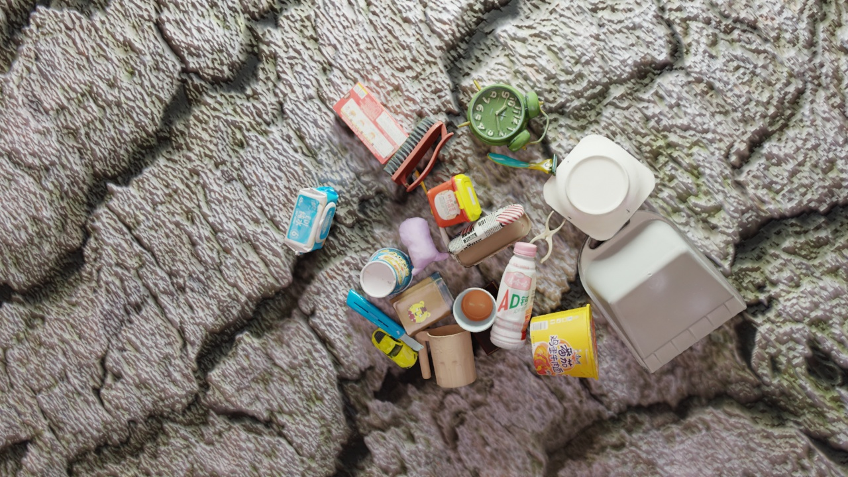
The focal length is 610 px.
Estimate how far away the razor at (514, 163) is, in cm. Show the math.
Edge pixels: (488, 157), (557, 160)
Real size across the view ~ 13.1 cm
Size in the image = sqrt((557 - 488)**2 + (160 - 157)**2) = 69 px
Distance from the camera = focal length * real size / size in the image = 610 * 13.1 / 69 = 115.8 cm
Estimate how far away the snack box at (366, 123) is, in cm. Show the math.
Edge pixels: (345, 94), (397, 150)
Real size across the view ~ 15.0 cm
Size in the image = sqrt((397 - 345)**2 + (150 - 94)**2) = 76 px
Distance from the camera = focal length * real size / size in the image = 610 * 15.0 / 76 = 120.4 cm
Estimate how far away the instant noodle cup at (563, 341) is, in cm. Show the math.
Edge pixels: (587, 304), (587, 377)
Real size across the view ~ 13.7 cm
Size in the image = 377 - 304 = 73 px
Distance from the camera = focal length * real size / size in the image = 610 * 13.7 / 73 = 114.5 cm
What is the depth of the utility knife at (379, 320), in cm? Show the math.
Edge pixels: (347, 295), (420, 349)
Real size across the view ~ 18.3 cm
Size in the image = sqrt((420 - 347)**2 + (349 - 295)**2) = 91 px
Distance from the camera = focal length * real size / size in the image = 610 * 18.3 / 91 = 122.7 cm
